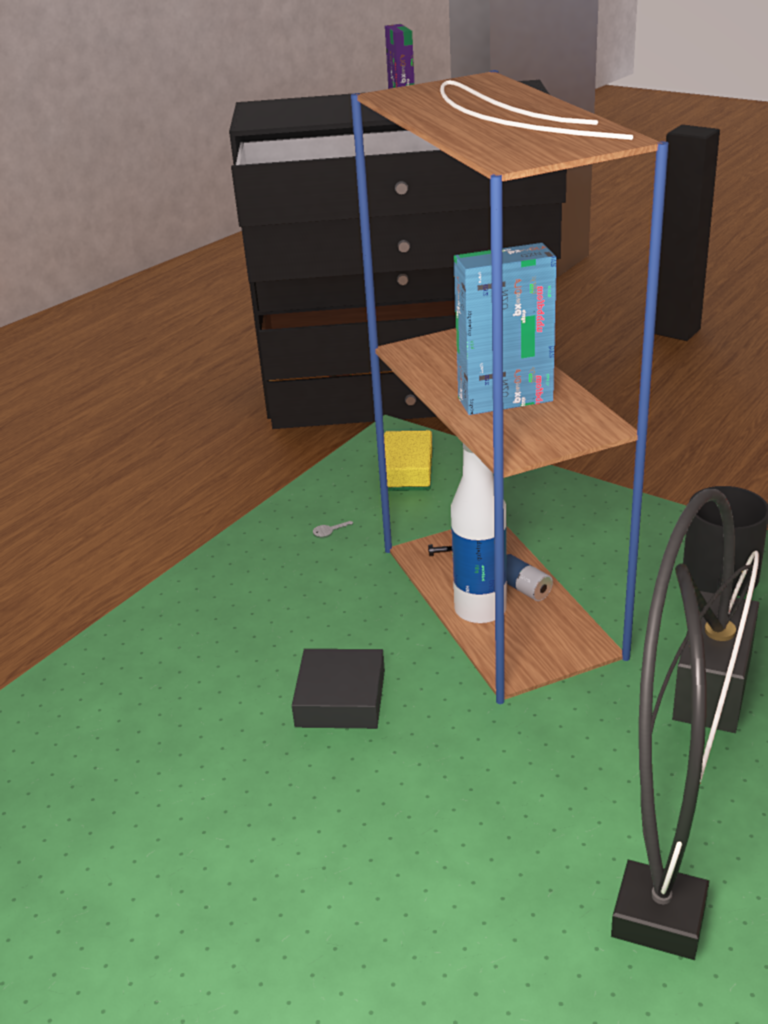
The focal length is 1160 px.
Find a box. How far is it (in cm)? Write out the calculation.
Location: (339, 689)
Endpoints: (295, 688), (382, 689)
Size in pixels = sqrt((382 - 295)^2 + (689 - 688)^2) = 87 px
True size ≈ 9.0 cm
Distance from the camera = focal length * true size / size in pixels = 1160 * 9.0 / 87 = 120.0 cm
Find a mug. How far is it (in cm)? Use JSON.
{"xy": [710, 538], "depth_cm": 129.7}
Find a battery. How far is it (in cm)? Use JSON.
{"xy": [527, 578], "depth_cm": 132.7}
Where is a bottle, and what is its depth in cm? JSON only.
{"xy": [475, 542], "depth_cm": 125.1}
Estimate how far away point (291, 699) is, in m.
1.233
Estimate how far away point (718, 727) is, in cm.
115.3
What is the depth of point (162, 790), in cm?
113.5
